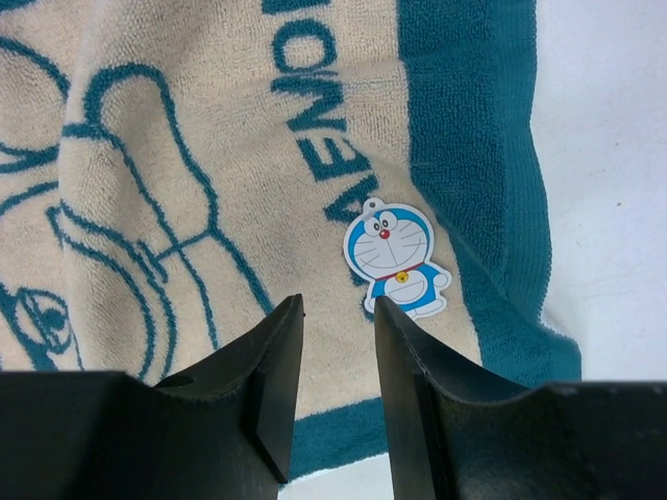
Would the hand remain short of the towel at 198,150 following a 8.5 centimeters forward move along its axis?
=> No
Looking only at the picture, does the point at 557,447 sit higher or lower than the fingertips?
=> Lower
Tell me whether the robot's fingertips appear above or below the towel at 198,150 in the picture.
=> Below
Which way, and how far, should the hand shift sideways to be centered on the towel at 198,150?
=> Left by 0.061 meters
